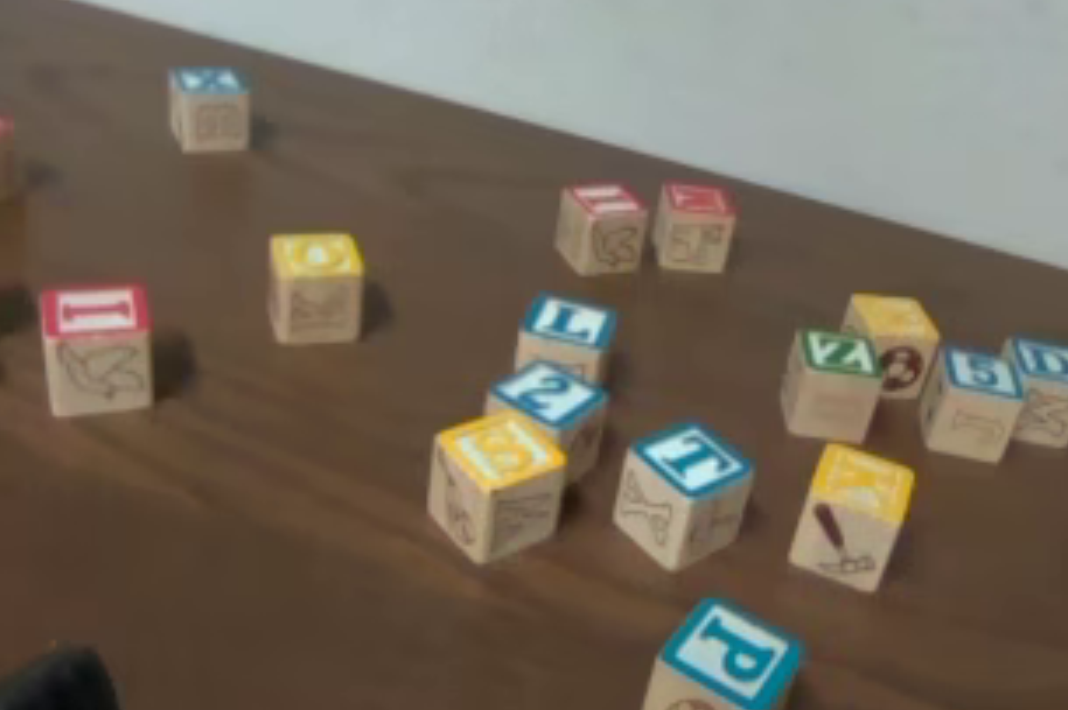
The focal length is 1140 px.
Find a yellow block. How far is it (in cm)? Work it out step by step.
Location: (863, 484)
Edge pixels: (820, 469), (910, 498)
Size in pixels = √((910 − 820)² + (498 − 469)²) = 95 px
True size ≈ 3.0 cm
Depth = focal length × true size ÷ size in pixels = 1140 × 3.0 ÷ 95 = 36.0 cm
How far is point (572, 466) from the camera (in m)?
0.375
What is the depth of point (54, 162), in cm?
50.0
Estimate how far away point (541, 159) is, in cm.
60.4
